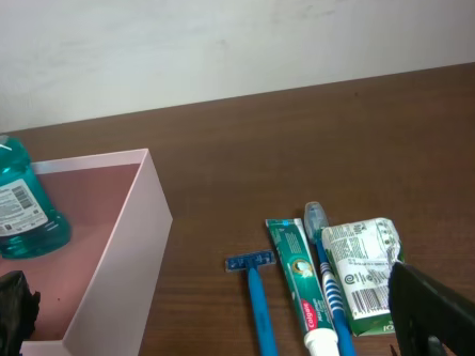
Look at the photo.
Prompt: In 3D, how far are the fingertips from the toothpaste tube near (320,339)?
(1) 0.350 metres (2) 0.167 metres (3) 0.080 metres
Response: (2)

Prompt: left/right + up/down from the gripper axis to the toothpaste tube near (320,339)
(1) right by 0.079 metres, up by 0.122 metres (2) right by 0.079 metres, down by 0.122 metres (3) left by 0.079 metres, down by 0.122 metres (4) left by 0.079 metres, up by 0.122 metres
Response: (2)

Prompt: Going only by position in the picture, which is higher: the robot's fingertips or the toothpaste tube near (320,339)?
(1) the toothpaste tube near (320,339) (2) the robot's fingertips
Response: (2)

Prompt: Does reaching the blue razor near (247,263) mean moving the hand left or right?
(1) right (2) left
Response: (1)

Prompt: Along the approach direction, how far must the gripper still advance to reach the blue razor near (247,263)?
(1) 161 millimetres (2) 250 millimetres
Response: (1)

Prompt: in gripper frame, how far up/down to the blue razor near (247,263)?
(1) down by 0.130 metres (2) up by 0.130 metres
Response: (1)

